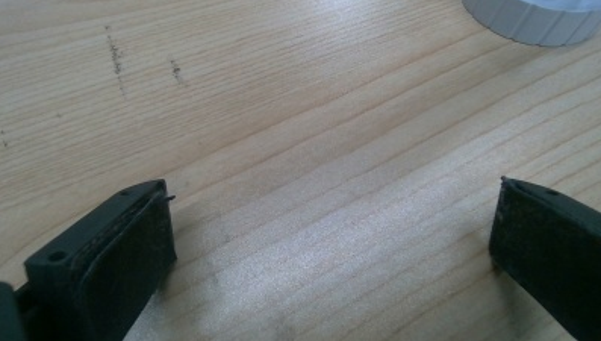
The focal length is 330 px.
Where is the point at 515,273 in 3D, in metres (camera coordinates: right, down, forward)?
(0.052, 0.025, 0.080)

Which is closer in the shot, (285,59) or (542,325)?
(542,325)

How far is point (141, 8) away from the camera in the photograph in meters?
0.146

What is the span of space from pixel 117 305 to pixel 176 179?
0.164 ft

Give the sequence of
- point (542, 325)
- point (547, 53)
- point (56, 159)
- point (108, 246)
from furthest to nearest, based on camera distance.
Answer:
point (547, 53) > point (56, 159) > point (542, 325) > point (108, 246)

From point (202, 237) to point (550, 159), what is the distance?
0.382 feet

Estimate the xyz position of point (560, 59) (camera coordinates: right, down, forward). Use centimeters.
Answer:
(10.3, -4.4, 13.1)

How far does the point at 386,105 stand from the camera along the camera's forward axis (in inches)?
4.76

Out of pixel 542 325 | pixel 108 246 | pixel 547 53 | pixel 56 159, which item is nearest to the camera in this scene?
pixel 108 246

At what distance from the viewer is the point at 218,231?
0.328 feet

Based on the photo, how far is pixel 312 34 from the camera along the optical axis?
0.452 ft

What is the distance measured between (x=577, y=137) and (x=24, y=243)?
0.184 m

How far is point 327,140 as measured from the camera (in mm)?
114

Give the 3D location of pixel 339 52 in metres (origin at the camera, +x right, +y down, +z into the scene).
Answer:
(0.016, -0.048, 0.133)

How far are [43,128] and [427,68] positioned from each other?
14.5 cm

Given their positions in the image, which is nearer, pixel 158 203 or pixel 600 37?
pixel 158 203

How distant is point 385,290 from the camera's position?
0.092m

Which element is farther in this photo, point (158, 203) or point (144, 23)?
point (144, 23)

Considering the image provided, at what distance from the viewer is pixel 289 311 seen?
0.090 meters

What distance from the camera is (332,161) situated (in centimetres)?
11.1

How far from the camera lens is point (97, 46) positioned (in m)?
0.135

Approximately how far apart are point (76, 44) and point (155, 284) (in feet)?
0.373

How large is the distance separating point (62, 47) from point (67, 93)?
1.02 inches
